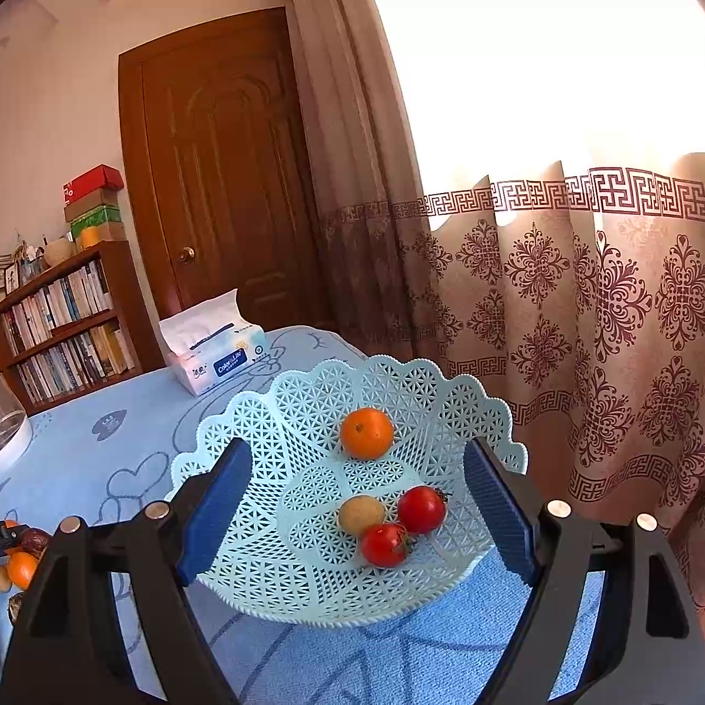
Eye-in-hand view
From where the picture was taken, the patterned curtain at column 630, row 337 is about 28 centimetres away.
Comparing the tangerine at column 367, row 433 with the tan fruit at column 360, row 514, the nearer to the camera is the tan fruit.
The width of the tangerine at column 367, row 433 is 4 centimetres.
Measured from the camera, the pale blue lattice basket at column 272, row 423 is 27 centimetres away.
